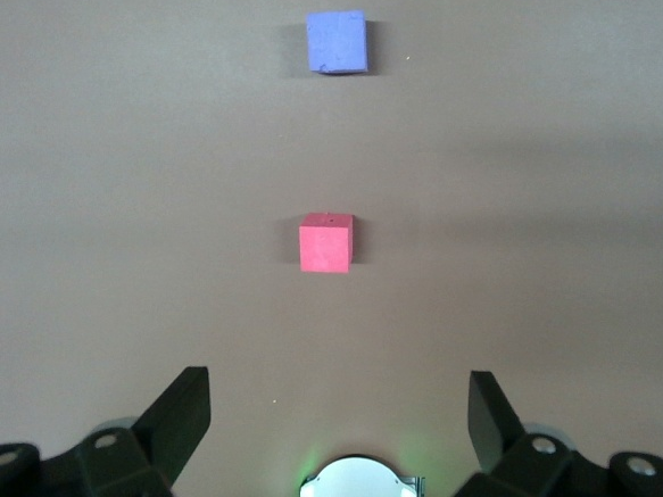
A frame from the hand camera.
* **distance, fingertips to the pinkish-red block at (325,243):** 0.38 m
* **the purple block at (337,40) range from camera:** 0.47 m
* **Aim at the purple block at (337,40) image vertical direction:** Up
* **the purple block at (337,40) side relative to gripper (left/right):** Left
